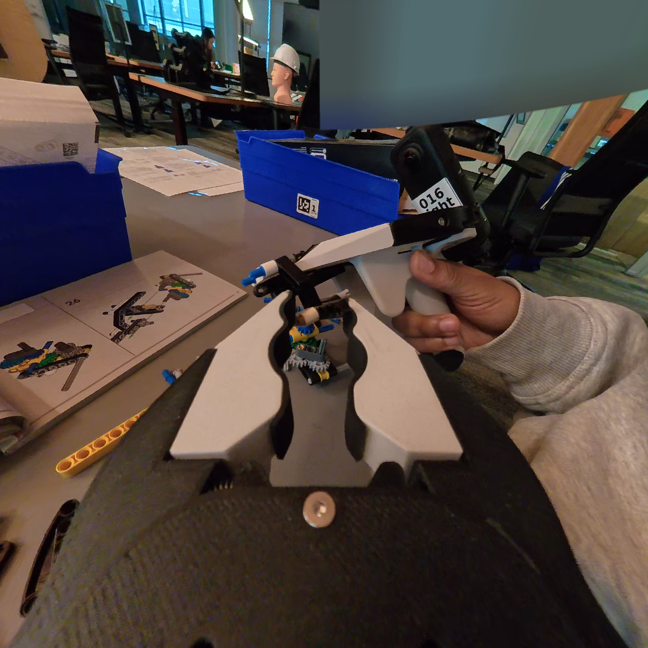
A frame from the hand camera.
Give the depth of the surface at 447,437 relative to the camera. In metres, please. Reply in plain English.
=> Relative to the camera, the surface at 447,437 sits at a depth of 0.067m.
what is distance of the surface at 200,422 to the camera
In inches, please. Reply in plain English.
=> From the viewpoint of this photo, the surface at 200,422 is 2.8in away.
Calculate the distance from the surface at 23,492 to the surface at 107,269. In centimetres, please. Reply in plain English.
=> Taking depth into account, the surface at 23,492 and the surface at 107,269 are 20.8cm apart.
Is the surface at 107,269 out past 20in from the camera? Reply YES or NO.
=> NO
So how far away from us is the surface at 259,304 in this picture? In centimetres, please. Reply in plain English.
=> Along the camera's viewing axis, the surface at 259,304 is 28.3cm out.
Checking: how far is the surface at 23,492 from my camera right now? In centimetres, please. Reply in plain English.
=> The estimated depth of the surface at 23,492 from the camera is 13.7cm.
